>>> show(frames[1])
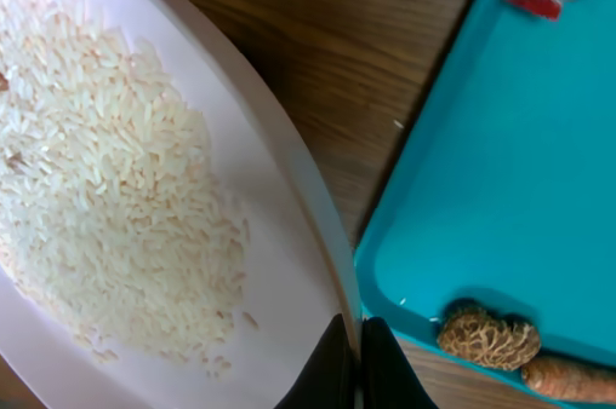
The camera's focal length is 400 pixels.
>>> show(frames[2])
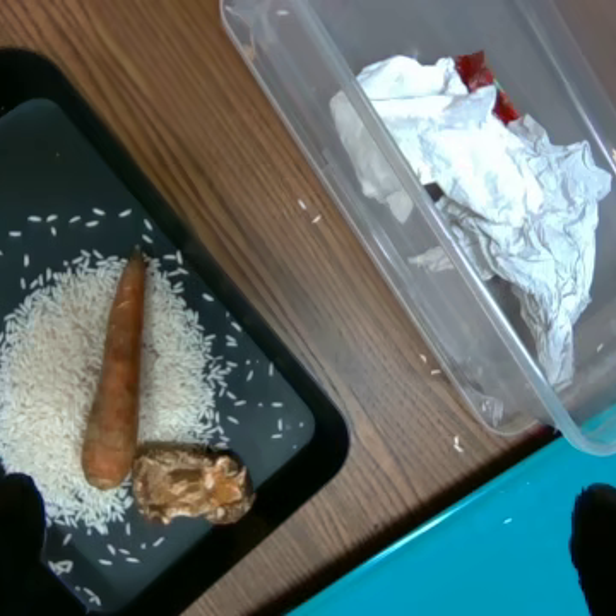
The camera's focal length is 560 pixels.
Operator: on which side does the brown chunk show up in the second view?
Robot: left
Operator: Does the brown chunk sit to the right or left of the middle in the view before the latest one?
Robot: right
